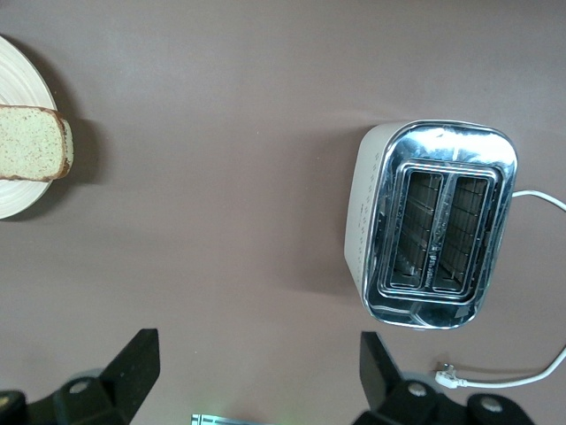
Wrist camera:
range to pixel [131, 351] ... 13 cm
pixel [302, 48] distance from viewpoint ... 52 cm
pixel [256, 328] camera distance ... 64 cm
